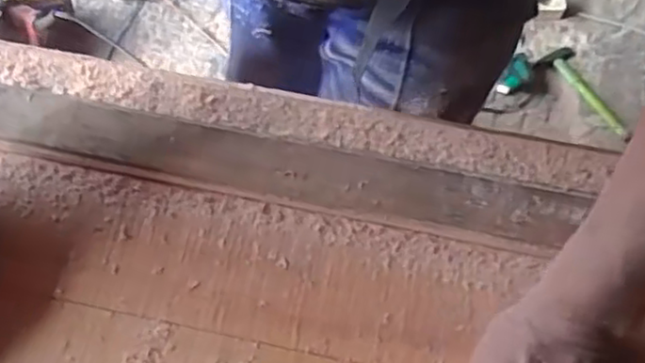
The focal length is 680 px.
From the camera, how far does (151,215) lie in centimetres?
47.1

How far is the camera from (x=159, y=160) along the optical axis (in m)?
0.476

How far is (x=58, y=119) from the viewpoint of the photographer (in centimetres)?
48.7

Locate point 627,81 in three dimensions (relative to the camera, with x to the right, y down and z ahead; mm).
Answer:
(620, -206, 1444)

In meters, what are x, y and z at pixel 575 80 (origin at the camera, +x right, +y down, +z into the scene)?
(0.515, -0.208, 1.437)

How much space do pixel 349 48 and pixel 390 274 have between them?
0.854ft

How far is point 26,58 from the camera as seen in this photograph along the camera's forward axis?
0.522 m

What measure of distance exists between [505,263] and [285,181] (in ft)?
0.528

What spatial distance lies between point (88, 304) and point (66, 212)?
7.1cm

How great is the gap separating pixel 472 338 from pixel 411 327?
0.040 metres

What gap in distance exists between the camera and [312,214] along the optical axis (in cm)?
48.0

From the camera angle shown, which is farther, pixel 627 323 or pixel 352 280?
pixel 352 280

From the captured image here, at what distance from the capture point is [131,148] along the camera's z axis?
1.570 feet

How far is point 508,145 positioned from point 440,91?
0.121 meters

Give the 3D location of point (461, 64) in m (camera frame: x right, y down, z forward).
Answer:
(0.116, -0.100, 0.586)

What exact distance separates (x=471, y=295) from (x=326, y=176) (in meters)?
0.127

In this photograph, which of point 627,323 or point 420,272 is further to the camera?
point 420,272

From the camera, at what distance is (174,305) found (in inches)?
17.50

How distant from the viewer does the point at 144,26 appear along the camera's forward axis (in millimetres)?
1462

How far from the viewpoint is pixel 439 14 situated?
551mm
